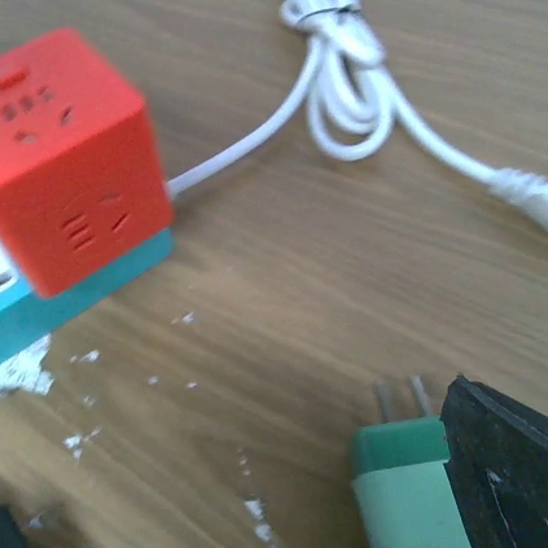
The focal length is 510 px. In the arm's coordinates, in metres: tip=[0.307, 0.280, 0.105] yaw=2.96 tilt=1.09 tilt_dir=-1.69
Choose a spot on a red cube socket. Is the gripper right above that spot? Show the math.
Red cube socket: pixel (48, 159)
Where the gripper would land: (239, 497)
Offset right in the image ~ -0.045 m
Offset up in the image ~ 0.072 m
Image right, in the arm's axes = (cos(yaw), sin(yaw)) = (cos(2.96), sin(2.96)) = (-0.984, 0.181)
Image up, in the arm's axes = (-sin(yaw), cos(yaw)) = (-0.181, -0.984)
Move = offset right * image right + offset up * image up = -0.045 * (-0.984, 0.181) + 0.072 * (-0.181, -0.984) = (0.031, -0.079) m
Target = tip + move = (0.307, 0.280) + (0.031, -0.079) = (0.338, 0.201) m
Distance to move = sqrt(0.031**2 + (-0.079)**2) = 0.085 m
Lined up (within 0.02 m)? 0.085 >= 0.02, so no
